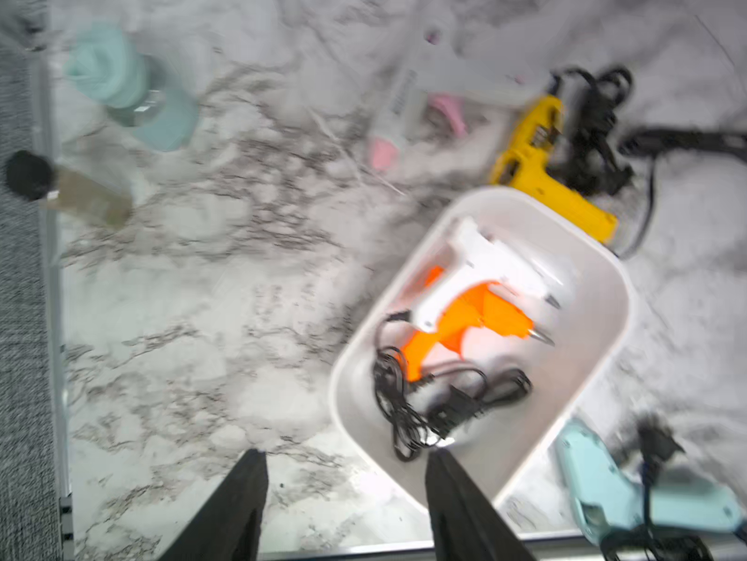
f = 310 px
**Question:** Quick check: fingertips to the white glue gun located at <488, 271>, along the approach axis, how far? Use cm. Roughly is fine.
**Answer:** 19

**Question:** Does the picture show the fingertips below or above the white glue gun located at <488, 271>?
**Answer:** below

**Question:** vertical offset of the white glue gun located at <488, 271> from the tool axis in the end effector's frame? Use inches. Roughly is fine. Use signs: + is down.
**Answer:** 1

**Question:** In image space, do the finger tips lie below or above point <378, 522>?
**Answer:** above

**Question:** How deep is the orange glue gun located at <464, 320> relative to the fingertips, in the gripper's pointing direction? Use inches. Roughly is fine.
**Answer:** 7

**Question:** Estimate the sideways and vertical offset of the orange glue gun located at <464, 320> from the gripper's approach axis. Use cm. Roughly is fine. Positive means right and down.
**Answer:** (12, 7)

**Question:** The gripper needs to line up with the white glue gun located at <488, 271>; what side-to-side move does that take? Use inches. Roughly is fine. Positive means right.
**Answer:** 5

